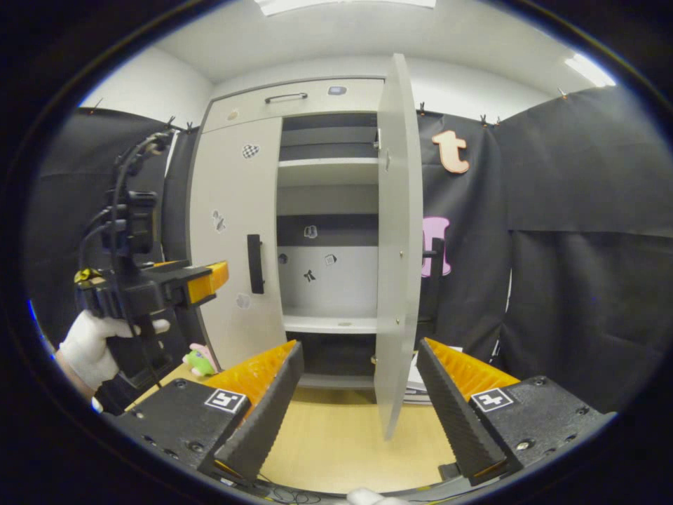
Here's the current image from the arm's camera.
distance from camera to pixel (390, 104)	28.6cm
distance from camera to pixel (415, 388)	57.8cm
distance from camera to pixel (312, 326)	56.5cm
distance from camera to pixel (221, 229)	49.5cm
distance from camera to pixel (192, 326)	106.5cm
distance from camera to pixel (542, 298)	73.3cm
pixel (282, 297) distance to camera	87.1cm
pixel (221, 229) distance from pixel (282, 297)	46.3cm
